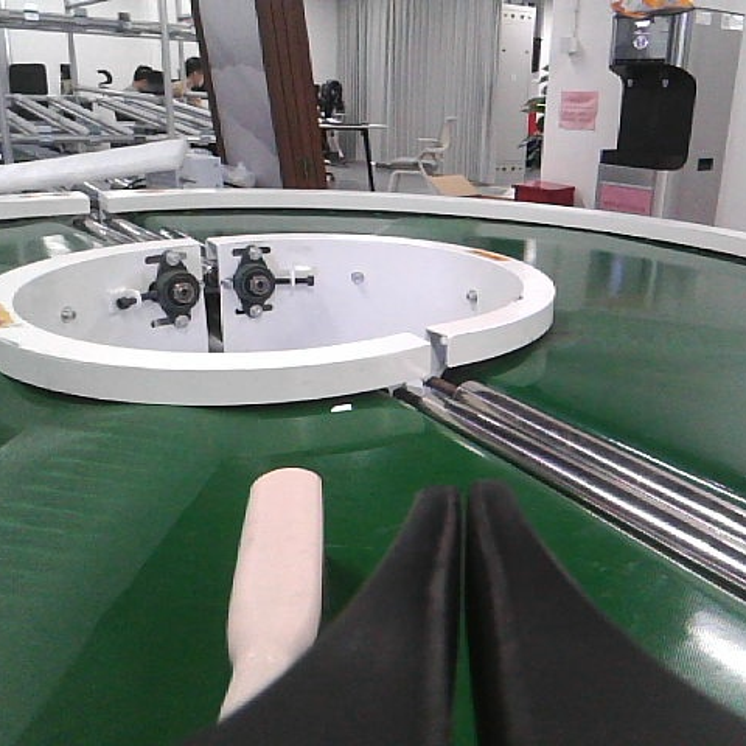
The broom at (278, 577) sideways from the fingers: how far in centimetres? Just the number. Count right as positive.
-7.5
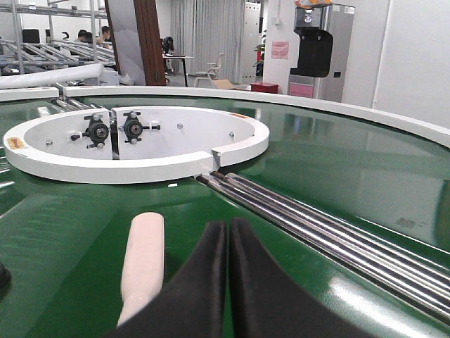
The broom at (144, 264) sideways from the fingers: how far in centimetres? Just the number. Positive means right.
-7.4
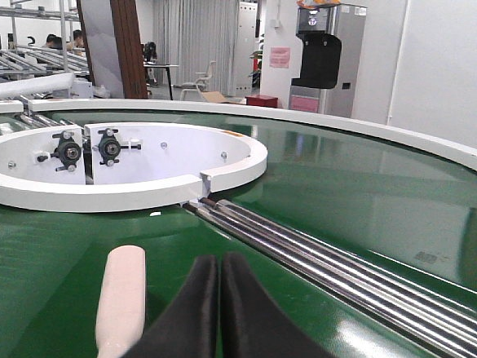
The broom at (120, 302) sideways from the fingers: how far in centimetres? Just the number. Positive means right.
-7.7
